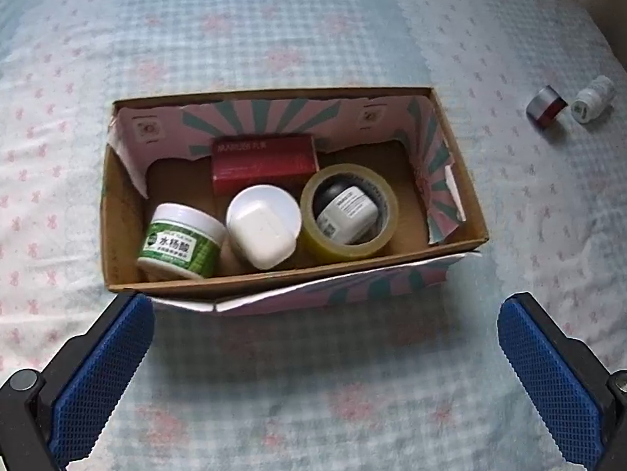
Suppose the tape roll is rotated so it points at the green-labelled jar. Does it then point left or right in the camera's view?
A) left
B) right
Answer: A) left
Suppose the white bottle at (592, 100) slid a tiny bit right within the picture. Would its on-screen distance from the tape roll grow?
A) no
B) yes
Answer: B) yes
Is the strip of image to the left of the white bottle at (592, 100) wider than the strip to its right?
A) yes
B) no
Answer: A) yes
To set a cup down as far from the green-labelled jar as possible, which side of the image should it go on, right or left?
A) right
B) left
Answer: A) right
